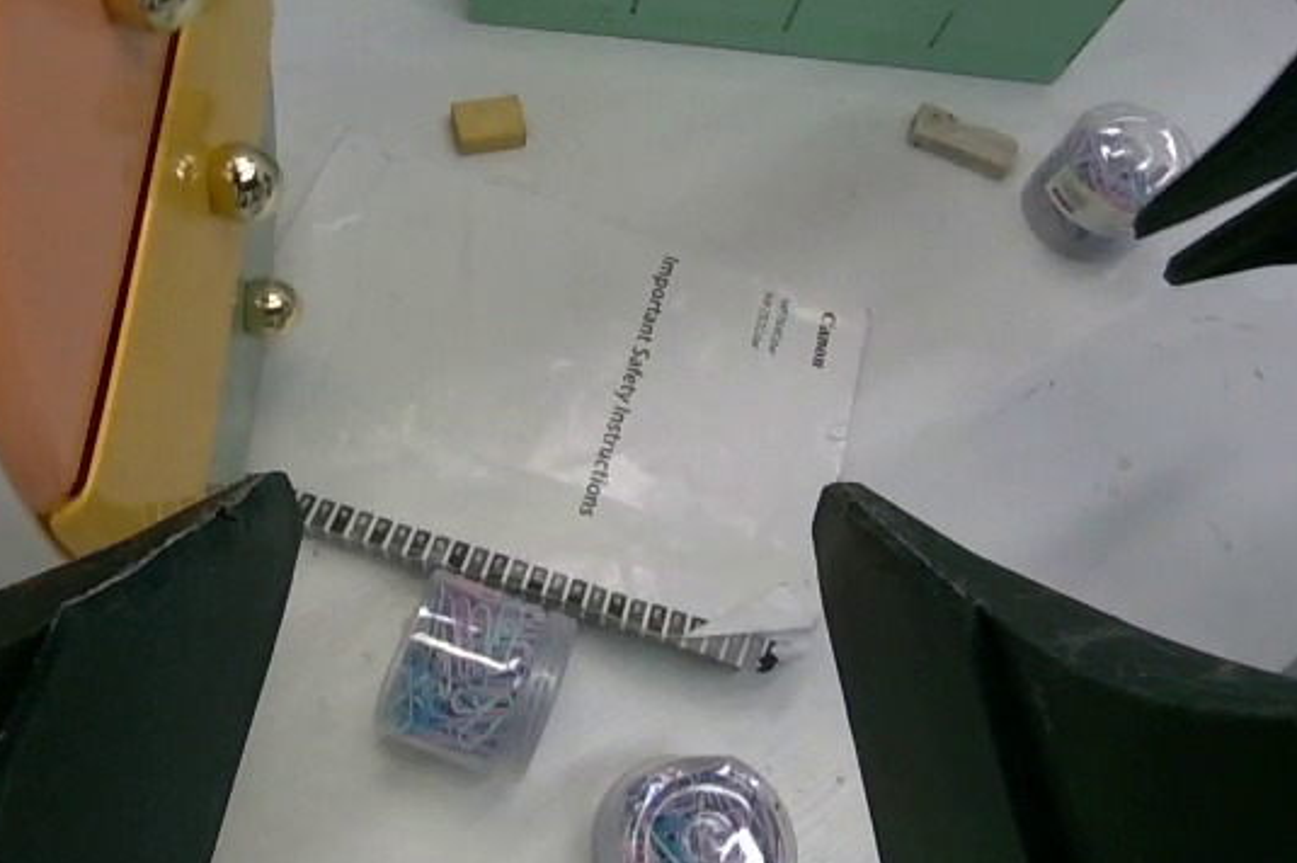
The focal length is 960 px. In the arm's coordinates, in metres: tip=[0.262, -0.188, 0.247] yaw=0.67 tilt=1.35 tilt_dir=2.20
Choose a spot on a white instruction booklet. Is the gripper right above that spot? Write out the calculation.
White instruction booklet: pixel (541, 384)
Where the gripper would land: (477, 689)
Error right in the image ~ 0.023 m
Error up in the image ~ 0.130 m
Image right, in the arm's axes = (cos(yaw), sin(yaw)) = (cos(0.67), sin(0.67)) = (0.784, 0.621)
Image up, in the arm's axes = (-sin(yaw), cos(yaw)) = (-0.621, 0.784)
Move = error right * image right + error up * image up = 0.023 * (0.784, 0.621) + 0.130 * (-0.621, 0.784) = (-0.063, 0.116) m
New position = tip + move = (0.262, -0.188) + (-0.063, 0.116) = (0.199, -0.072) m
Length of the move = sqrt((-0.063)**2 + 0.116**2) = 0.132 m
Lined up (within 0.02 m)? 0.132 >= 0.02, so no
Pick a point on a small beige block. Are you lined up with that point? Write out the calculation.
Small beige block: pixel (488, 124)
Where the gripper would land: (477, 689)
Error right in the image ~ -0.007 m
Error up in the image ~ 0.258 m
Image right, in the arm's axes = (cos(yaw), sin(yaw)) = (cos(0.67), sin(0.67)) = (0.784, 0.621)
Image up, in the arm's axes = (-sin(yaw), cos(yaw)) = (-0.621, 0.784)
Move = error right * image right + error up * image up = -0.007 * (0.784, 0.621) + 0.258 * (-0.621, 0.784) = (-0.166, 0.198) m
New position = tip + move = (0.262, -0.188) + (-0.166, 0.198) = (0.096, 0.010) m
Length of the move = sqrt((-0.166)**2 + 0.198**2) = 0.258 m
Lined up (within 0.02 m)? 0.258 >= 0.02, so no
